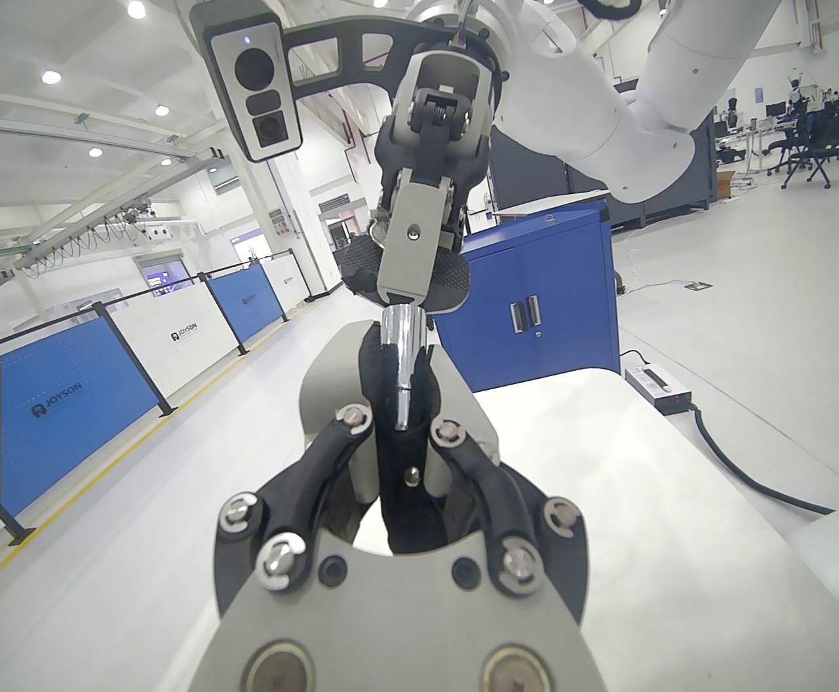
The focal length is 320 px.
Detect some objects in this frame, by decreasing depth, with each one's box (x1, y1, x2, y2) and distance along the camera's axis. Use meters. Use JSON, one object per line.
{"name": "white barrier panel", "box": [263, 255, 310, 312], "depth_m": 5.551}
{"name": "blue barrier panel", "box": [209, 265, 283, 343], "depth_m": 4.501}
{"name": "cardboard box", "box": [717, 171, 735, 199], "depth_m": 3.506}
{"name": "dark gray cabinet", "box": [490, 82, 717, 227], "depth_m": 3.289}
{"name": "white barrier panel", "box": [113, 284, 237, 396], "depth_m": 3.274}
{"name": "white power supply box", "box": [625, 364, 692, 415], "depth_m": 1.219}
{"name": "blue metal cabinet", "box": [435, 202, 619, 391], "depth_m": 1.062}

